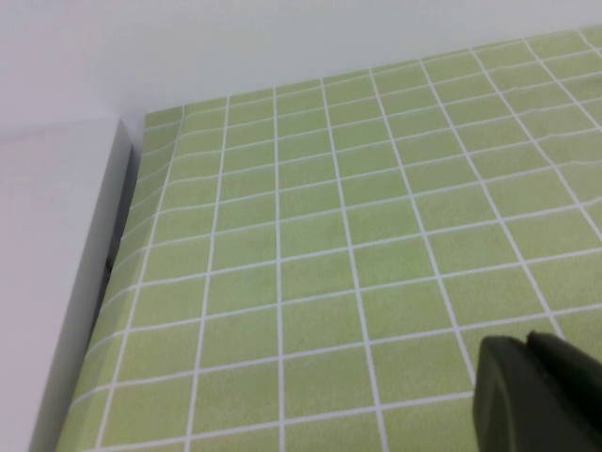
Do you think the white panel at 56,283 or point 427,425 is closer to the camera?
point 427,425
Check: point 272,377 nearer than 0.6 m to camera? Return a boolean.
true
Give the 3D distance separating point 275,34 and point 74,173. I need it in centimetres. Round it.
25 cm
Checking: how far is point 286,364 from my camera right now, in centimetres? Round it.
34 cm
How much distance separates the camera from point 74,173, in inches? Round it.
22 in
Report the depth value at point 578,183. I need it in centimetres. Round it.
41 cm
